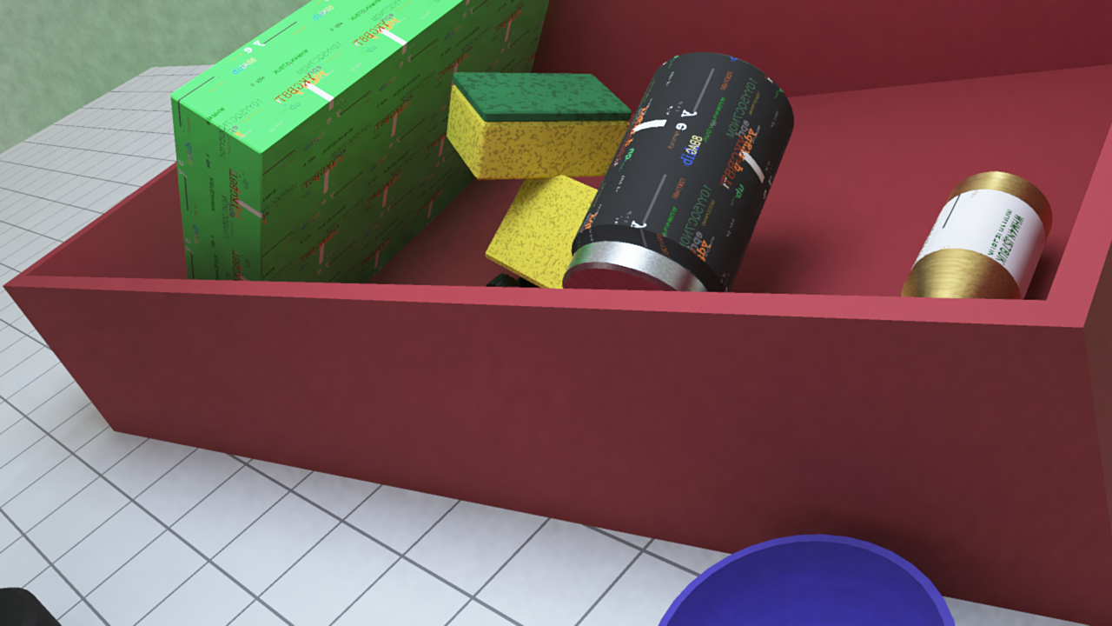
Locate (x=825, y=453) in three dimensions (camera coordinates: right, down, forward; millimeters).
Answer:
(89, 46, 344)

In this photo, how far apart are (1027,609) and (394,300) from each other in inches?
10.00

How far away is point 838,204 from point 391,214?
0.293 metres

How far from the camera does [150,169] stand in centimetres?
122.0

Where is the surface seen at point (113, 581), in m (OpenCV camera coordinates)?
(-0.233, 0.141, 0.551)

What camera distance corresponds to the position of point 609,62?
78.8cm

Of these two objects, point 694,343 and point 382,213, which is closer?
point 694,343

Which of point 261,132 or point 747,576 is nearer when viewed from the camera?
point 747,576

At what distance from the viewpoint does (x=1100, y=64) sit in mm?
604

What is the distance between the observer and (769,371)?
13.12 inches

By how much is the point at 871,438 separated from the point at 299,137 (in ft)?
1.094

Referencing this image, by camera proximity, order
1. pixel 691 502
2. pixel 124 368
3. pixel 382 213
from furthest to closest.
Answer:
pixel 382 213 → pixel 124 368 → pixel 691 502

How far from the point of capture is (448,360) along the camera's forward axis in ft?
1.402

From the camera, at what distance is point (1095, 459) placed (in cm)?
28.8

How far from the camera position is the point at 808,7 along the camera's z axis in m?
0.676

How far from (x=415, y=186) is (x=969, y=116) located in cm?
35.4

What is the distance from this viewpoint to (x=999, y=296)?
0.420 m
